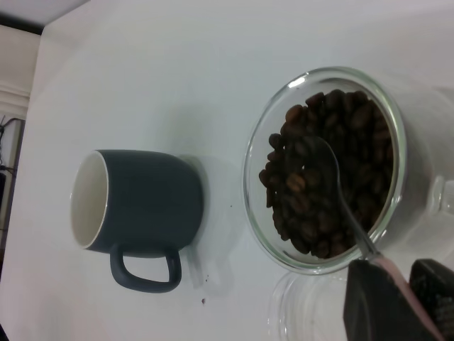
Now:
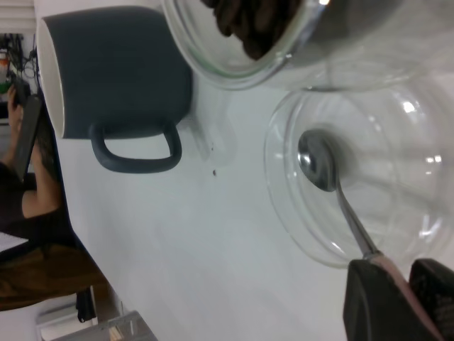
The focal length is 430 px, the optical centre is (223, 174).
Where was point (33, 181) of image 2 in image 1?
out of view
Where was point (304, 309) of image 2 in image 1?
out of view
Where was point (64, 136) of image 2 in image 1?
[89, 248]
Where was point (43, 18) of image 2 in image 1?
[98, 150]
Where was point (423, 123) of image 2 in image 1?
hidden
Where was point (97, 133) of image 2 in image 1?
[119, 250]
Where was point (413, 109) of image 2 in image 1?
hidden
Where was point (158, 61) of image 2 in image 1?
[181, 202]
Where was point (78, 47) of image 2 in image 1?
[127, 181]
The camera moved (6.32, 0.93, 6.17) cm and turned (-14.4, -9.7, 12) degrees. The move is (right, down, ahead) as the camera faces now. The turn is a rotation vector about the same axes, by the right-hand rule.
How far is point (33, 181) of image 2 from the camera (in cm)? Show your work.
In image 1: out of view, so can't triangulate
Depth by eye ≈ 183.4 cm
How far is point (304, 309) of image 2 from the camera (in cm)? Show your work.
In image 1: out of view, so can't triangulate
Depth by eye ≈ 24.2 cm
